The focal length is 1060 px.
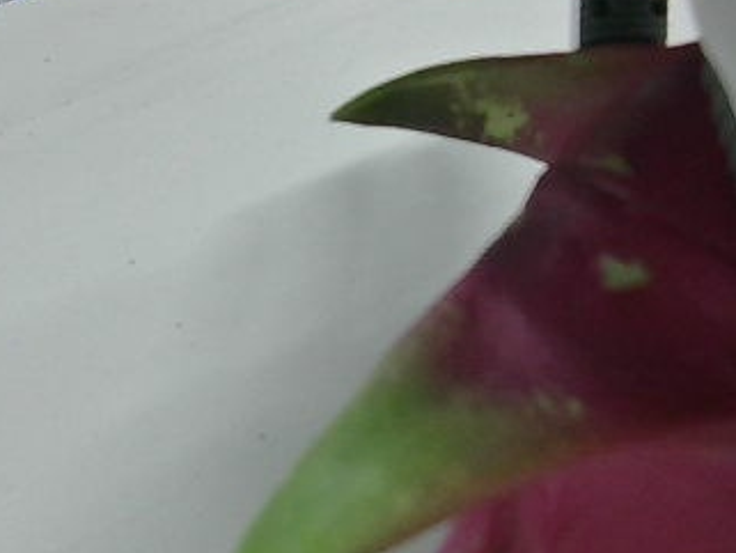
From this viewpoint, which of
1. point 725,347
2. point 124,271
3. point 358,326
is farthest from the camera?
point 124,271

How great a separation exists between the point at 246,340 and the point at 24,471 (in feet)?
0.195

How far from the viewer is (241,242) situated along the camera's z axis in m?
0.301

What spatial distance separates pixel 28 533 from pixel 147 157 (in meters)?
0.154

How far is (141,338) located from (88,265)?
0.043 m

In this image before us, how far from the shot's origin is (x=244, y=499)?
0.227 metres

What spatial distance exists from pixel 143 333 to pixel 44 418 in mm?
33

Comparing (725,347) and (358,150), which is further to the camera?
(358,150)

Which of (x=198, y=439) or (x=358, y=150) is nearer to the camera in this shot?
(x=198, y=439)

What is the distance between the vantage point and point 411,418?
0.123 meters

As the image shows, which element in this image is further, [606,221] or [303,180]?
[303,180]

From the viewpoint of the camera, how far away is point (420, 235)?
0.950 feet

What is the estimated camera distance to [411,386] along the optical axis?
0.124 m

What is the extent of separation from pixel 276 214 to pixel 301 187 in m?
0.014

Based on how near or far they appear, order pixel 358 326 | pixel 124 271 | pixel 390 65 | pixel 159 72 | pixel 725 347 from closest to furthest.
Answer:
pixel 725 347 → pixel 358 326 → pixel 124 271 → pixel 390 65 → pixel 159 72

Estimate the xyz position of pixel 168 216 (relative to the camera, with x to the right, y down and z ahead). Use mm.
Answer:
(-60, -18, 319)

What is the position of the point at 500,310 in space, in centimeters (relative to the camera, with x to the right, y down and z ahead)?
(1.5, 0.4, 11.8)

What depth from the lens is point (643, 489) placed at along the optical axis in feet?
0.402

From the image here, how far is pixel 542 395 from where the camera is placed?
114 millimetres

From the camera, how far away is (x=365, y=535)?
0.127 metres

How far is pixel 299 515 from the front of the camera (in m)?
0.141

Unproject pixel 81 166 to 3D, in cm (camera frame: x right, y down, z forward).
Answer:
(-9.6, -3.7, 35.3)

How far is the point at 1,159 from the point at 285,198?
4.59 inches
